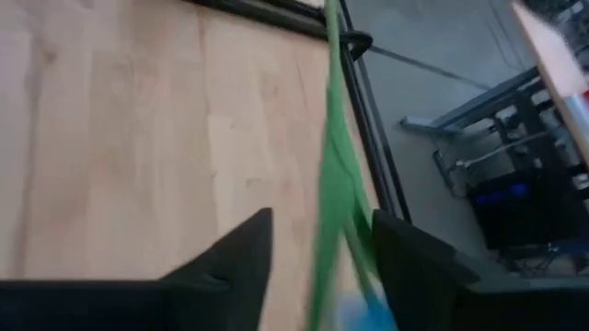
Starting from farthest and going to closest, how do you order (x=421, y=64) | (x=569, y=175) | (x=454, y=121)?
(x=421, y=64) > (x=454, y=121) > (x=569, y=175)

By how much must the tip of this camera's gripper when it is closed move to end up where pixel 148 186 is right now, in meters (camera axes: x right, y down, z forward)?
(-0.187, 0.004, 0.246)

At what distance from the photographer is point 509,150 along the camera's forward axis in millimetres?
2406

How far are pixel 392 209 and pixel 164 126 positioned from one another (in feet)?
1.314

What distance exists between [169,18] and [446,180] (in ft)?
7.315

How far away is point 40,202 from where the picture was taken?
297 mm

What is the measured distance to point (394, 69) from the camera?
2391mm

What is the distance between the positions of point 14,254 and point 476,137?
313.5 cm

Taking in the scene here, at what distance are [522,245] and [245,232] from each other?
8.599 feet

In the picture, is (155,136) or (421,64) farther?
(421,64)

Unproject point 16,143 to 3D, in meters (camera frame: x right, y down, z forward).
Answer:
(-0.288, -0.024, 0.303)

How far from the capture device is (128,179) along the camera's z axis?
34.6cm

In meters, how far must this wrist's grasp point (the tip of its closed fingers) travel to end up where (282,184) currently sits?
0.347

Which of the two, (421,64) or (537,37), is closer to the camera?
(537,37)

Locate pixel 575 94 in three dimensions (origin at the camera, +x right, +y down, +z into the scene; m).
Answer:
(1.403, -0.366, 1.482)

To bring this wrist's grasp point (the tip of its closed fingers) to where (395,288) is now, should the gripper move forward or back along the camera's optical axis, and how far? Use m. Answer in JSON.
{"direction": "back", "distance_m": 0.024}

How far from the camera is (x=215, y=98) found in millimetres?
446

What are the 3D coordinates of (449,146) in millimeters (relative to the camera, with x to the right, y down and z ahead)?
(1255, -167, 2422)

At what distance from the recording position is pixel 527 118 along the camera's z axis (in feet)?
7.085

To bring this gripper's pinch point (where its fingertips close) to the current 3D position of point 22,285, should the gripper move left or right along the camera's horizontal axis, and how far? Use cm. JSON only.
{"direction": "left", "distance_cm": 4.2}

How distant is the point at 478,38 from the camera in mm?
3642

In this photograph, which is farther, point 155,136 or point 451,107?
point 451,107

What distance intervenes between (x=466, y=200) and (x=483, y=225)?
230 mm

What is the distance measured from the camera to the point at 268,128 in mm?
478

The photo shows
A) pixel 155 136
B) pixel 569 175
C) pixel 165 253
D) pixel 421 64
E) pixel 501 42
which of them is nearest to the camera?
pixel 165 253

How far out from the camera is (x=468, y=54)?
10.885 feet

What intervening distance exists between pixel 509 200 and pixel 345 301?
2222mm
